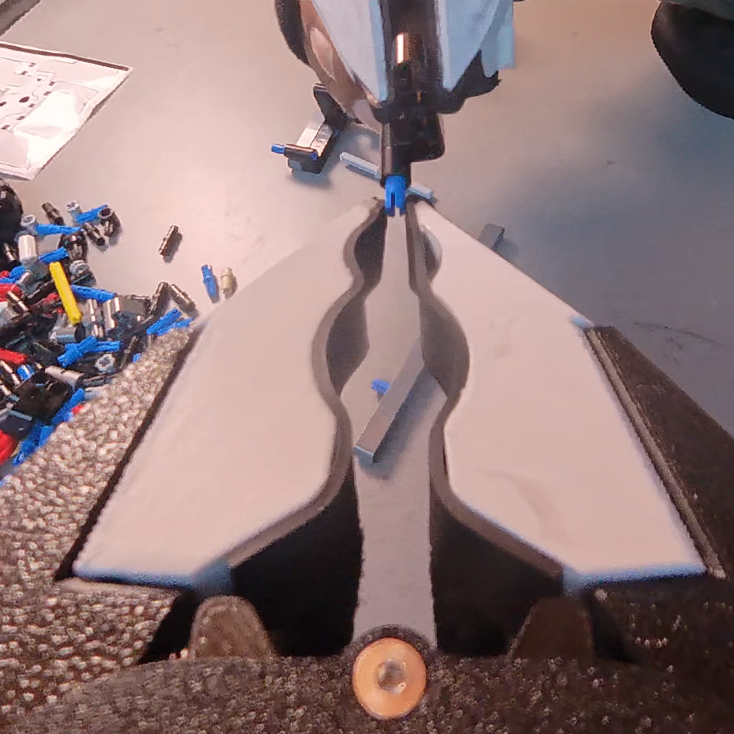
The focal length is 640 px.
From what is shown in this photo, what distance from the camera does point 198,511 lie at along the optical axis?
7.4cm

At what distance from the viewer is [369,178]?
12.20 inches

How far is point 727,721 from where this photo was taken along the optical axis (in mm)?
53

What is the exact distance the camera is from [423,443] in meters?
0.234

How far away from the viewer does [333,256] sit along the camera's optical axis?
0.371 feet

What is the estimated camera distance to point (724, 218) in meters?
0.262

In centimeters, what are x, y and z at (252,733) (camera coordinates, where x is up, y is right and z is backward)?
(-2.7, -0.8, -5.4)

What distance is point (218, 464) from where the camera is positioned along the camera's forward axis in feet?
0.259

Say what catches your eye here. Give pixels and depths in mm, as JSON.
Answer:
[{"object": "grey beam", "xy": [393, 415], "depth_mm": 239}, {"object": "grey table", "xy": [674, 256], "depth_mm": 257}, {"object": "small blue pin", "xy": [393, 192], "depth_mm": 135}]

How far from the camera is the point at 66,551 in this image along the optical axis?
7.1cm
